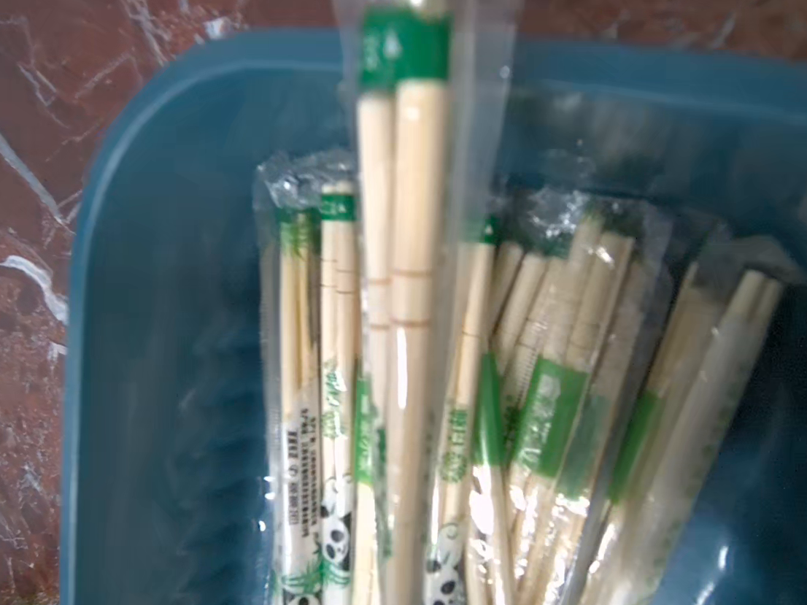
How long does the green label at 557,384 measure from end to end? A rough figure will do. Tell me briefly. The true length of the green label at 557,384, not its pixel size, is 1 inch.
